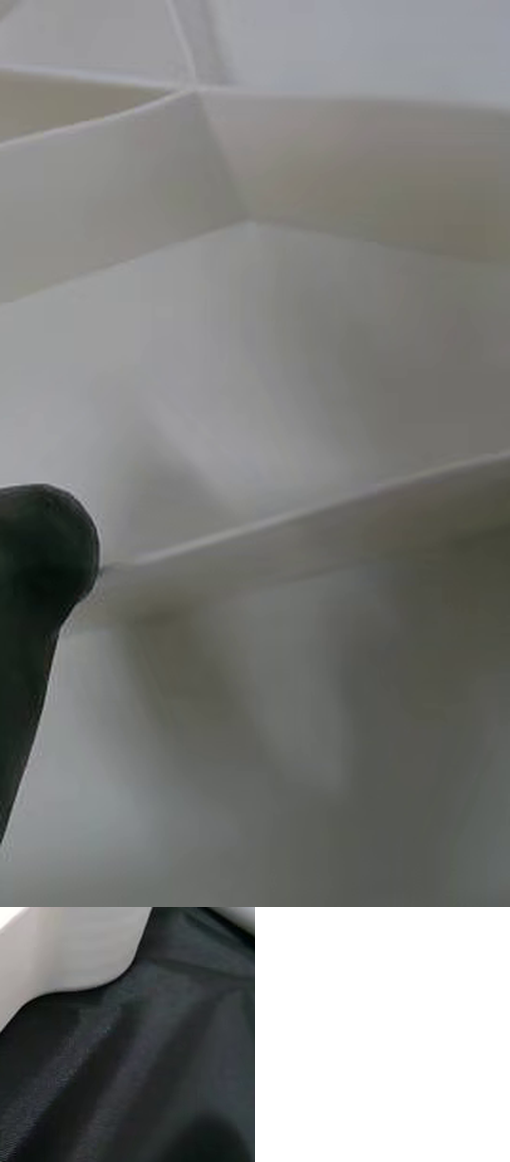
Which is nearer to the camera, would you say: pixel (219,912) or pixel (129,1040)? Pixel (129,1040)
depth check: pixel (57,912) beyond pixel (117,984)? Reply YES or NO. NO
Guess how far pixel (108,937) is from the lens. Roughly 13.8 centimetres
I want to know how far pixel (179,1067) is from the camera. Roughly 13.7 centimetres
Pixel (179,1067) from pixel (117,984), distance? Roughly 3.8 centimetres
